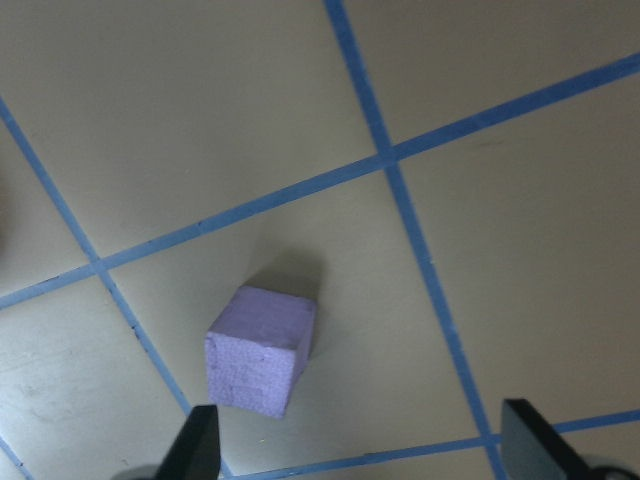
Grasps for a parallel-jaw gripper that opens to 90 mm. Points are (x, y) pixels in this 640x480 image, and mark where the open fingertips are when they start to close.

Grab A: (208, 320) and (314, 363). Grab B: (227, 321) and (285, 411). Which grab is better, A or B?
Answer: A

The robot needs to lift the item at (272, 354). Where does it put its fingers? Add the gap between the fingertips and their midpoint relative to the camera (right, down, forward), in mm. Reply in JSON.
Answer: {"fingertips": [[216, 301], [301, 390]], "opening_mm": 88, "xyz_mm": [-44, 74, 318]}

